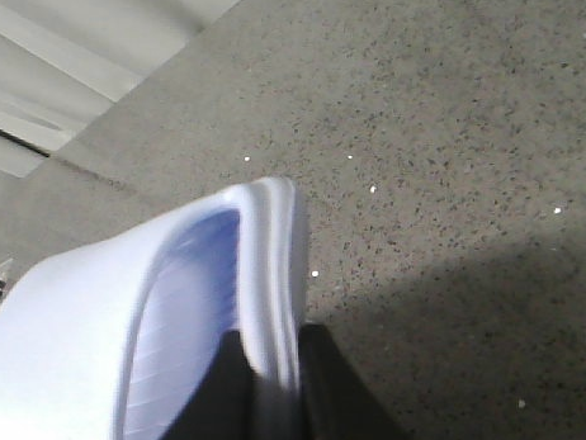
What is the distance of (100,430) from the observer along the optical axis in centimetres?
13.0

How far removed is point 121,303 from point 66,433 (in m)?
0.030

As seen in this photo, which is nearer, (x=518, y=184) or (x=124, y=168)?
(x=518, y=184)

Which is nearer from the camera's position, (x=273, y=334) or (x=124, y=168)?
(x=273, y=334)

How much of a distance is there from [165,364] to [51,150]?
89.3cm

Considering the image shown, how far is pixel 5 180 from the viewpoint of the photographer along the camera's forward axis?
107.5 cm

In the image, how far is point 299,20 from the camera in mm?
526

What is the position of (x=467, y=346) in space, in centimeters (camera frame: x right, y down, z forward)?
(7.7, 5.6, 27.9)

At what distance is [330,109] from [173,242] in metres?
0.302

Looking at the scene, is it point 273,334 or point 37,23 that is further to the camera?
point 37,23

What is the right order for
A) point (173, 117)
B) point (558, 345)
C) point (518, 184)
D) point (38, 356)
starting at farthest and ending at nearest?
point (173, 117), point (518, 184), point (558, 345), point (38, 356)

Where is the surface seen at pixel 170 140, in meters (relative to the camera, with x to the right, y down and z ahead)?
(-0.127, -0.083, 0.639)

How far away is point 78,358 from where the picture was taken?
143 millimetres

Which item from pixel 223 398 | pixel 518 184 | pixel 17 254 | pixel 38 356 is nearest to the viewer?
pixel 223 398

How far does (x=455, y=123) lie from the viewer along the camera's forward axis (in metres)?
0.340

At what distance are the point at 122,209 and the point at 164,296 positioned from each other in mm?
518

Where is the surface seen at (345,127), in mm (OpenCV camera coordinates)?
(35, -62, 416)

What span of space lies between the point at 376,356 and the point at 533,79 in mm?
159

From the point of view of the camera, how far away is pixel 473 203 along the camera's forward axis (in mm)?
309

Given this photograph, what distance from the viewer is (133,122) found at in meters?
0.751

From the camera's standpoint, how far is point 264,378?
0.094 meters

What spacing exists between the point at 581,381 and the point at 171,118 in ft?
1.682

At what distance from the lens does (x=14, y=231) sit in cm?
97.3
